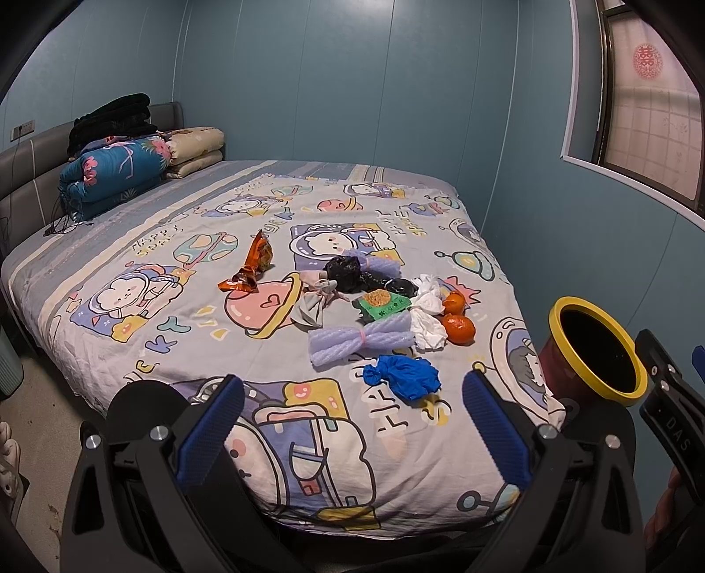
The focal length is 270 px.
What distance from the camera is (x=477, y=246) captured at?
75.2cm

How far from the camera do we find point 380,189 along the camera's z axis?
3.647 feet

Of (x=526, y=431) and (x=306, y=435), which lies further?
(x=306, y=435)

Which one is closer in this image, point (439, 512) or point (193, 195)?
point (439, 512)

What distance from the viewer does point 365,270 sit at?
55.0 cm

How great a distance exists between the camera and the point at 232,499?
0.194m

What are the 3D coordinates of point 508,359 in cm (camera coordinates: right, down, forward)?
(25.4, 9.7, 38.1)

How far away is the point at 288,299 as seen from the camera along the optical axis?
0.471m

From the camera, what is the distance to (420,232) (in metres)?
0.771

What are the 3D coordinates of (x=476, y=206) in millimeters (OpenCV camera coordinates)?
(886, -672, 1719)

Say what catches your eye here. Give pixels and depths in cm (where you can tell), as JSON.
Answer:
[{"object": "bed", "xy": [99, 360]}, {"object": "green packet", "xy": [382, 304], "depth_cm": 41.0}, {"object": "blue crumpled bag", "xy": [403, 377], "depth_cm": 30.8}, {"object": "orange snack wrapper", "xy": [251, 269], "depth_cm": 49.1}]

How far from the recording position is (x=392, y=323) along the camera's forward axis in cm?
37.6

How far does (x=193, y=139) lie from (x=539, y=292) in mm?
2158

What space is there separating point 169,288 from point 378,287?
1.367 feet

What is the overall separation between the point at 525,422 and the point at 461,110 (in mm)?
1924

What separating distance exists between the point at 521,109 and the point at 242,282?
177.5cm

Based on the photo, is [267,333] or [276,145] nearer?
[267,333]

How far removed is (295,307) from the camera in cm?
43.2
